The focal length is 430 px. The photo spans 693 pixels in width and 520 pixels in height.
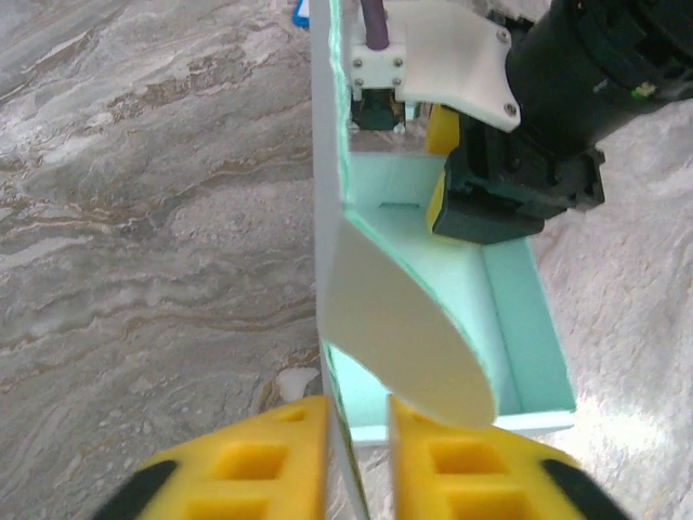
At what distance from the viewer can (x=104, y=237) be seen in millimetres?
250

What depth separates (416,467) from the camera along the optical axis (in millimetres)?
62

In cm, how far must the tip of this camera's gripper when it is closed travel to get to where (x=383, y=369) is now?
2.8

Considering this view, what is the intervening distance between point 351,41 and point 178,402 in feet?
0.59

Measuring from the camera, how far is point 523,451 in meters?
0.07

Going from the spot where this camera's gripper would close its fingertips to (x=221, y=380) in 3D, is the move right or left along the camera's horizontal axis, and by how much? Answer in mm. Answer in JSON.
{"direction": "left", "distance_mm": 67}

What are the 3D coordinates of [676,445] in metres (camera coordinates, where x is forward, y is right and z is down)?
(0.219, 0.169, 0.096)

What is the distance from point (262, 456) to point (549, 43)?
170 mm

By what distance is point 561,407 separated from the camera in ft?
0.62

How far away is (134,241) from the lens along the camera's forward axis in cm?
25.1

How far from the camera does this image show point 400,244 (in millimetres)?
255

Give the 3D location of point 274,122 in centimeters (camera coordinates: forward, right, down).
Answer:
(31.4, -5.7, -10.2)

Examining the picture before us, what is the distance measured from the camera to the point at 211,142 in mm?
298

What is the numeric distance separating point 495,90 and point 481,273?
0.11m

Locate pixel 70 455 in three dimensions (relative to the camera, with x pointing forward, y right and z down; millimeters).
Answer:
(190, -127, 88)

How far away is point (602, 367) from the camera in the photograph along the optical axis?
0.782 feet

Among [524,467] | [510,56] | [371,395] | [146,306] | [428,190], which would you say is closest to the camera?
[524,467]

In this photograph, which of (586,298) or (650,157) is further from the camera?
(650,157)

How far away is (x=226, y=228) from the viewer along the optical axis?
0.26m

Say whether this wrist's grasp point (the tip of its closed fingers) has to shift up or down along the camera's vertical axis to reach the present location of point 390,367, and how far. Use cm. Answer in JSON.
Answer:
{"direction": "up", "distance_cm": 1.7}

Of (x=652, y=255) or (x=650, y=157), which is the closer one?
(x=652, y=255)

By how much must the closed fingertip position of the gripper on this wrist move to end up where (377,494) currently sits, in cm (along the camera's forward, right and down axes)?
(10.2, 1.0, 7.3)

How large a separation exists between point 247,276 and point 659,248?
276 mm

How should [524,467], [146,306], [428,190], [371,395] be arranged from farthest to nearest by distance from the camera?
[428,190]
[146,306]
[371,395]
[524,467]

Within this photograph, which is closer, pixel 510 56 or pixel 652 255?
pixel 510 56

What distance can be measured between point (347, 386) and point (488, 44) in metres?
0.17

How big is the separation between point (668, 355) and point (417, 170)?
7.21 inches
